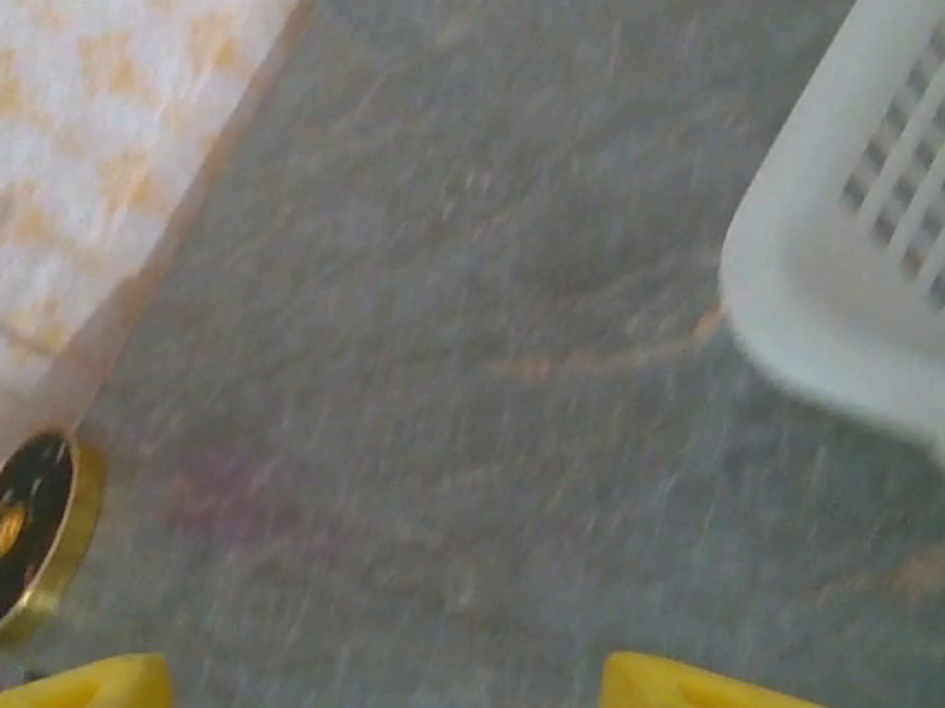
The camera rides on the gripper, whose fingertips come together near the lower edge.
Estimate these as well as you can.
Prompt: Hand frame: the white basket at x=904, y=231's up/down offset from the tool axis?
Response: 1.3 cm up

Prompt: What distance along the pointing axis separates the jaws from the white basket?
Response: Around 13.2 cm

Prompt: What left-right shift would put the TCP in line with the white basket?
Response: 12.6 cm to the right

